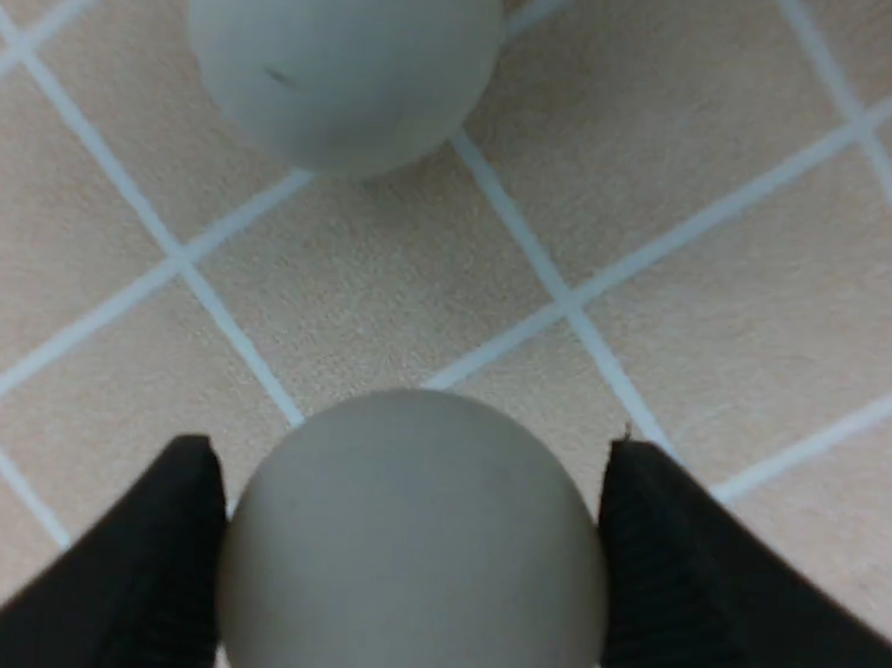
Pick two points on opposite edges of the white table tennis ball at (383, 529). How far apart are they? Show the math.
Physical size ≈ 3.6 cm
Edges: (230, 529), (594, 529)
Size in the image = 594 − 230 = 364 px
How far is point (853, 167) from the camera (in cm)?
15.3
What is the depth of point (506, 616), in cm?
9.3
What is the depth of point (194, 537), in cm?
10.1
